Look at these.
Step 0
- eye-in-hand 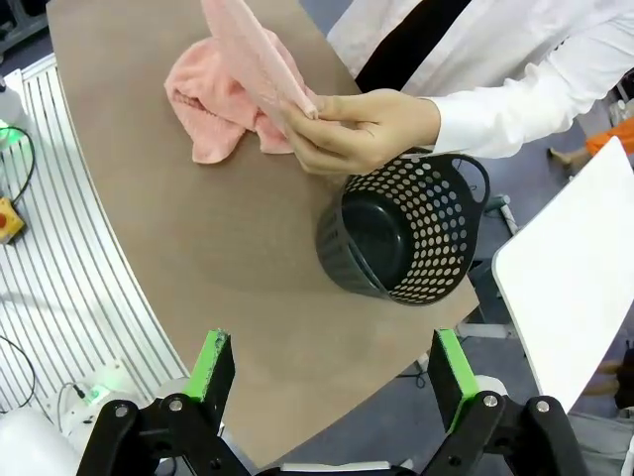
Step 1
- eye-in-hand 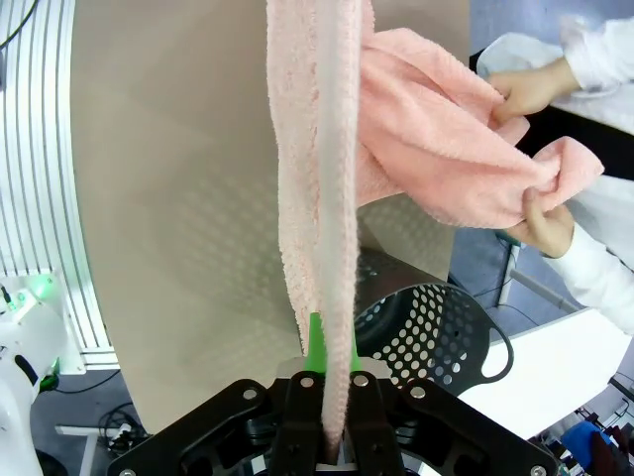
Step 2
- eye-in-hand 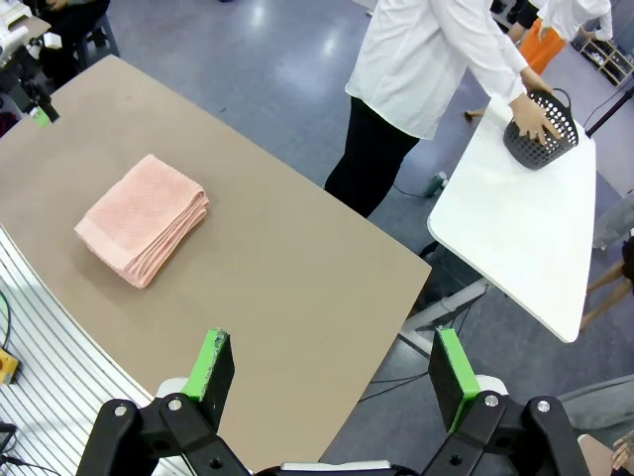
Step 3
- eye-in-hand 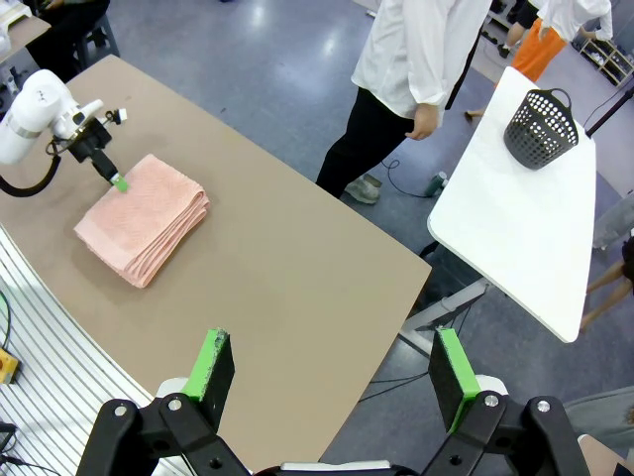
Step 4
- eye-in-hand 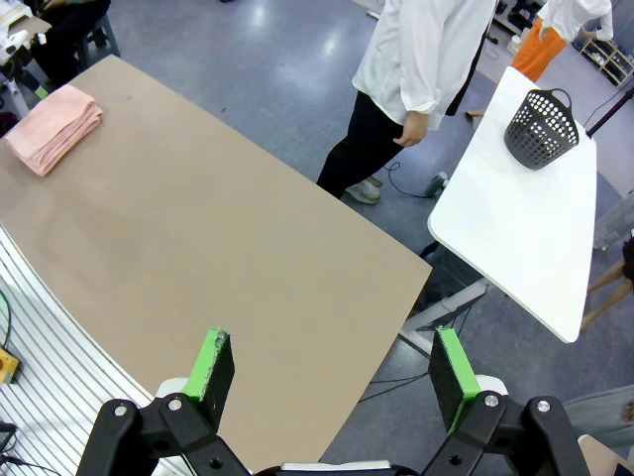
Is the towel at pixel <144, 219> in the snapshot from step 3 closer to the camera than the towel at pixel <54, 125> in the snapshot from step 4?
Yes
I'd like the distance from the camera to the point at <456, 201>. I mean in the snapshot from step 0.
Approximately 22.6 inches
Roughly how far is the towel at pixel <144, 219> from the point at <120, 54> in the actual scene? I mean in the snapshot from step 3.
Approximately 88.6 inches
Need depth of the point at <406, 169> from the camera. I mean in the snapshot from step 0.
Approximately 23.5 inches
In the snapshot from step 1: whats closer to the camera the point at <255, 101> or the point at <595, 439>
The point at <255, 101>
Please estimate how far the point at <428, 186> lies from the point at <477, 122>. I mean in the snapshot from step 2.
Approximately 36.9 inches
